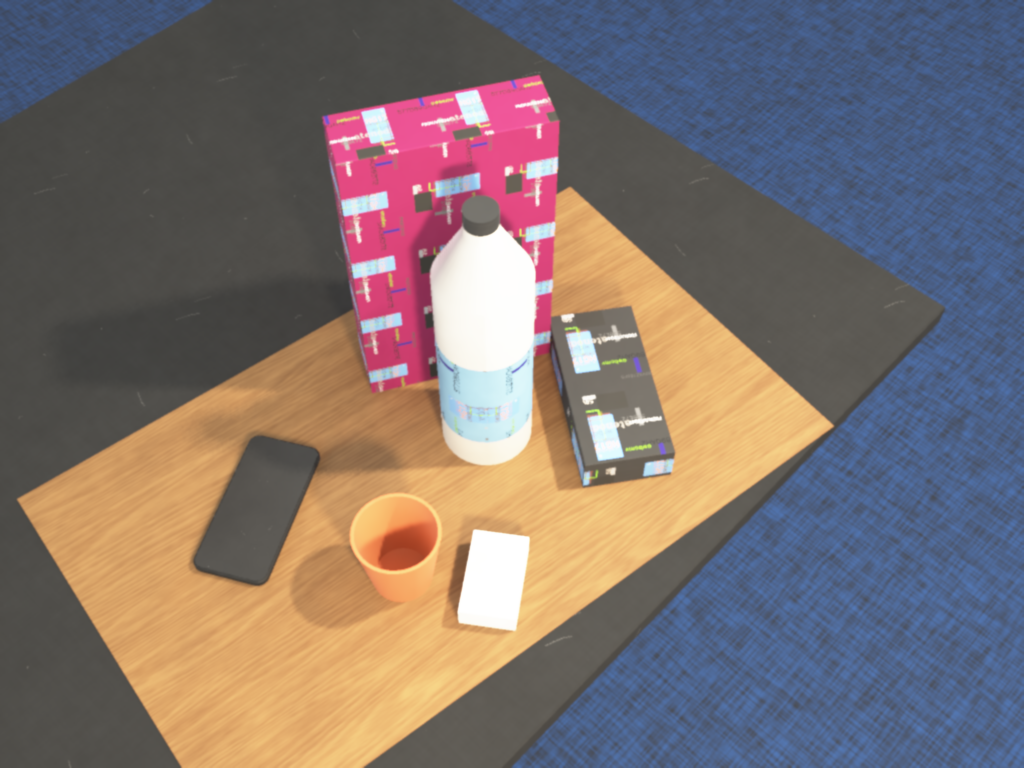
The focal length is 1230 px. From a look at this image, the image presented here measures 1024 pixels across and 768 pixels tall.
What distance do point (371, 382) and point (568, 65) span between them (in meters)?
1.576

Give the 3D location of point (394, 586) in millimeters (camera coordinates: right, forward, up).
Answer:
(-102, 1071, -176)

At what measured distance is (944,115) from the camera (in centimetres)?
253.7

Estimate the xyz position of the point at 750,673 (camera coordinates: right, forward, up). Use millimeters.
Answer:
(356, 1833, -432)

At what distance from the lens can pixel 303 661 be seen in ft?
3.536

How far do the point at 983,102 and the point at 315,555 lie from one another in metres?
1.983

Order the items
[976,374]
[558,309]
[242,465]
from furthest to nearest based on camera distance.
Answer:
[976,374] > [558,309] > [242,465]

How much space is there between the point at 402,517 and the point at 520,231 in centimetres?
27.9

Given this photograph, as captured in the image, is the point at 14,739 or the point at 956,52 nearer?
the point at 14,739

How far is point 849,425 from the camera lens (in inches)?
82.32

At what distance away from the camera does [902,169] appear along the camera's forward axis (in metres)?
2.446

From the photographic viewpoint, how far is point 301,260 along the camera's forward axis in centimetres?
134.9

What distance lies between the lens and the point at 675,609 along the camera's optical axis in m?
1.893

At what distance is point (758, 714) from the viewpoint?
179.6 centimetres

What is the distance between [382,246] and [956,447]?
1.330m

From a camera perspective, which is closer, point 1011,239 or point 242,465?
point 242,465

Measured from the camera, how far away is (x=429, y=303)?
1.156 metres

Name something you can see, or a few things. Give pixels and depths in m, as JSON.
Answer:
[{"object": "cup", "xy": [397, 544], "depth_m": 1.133}]
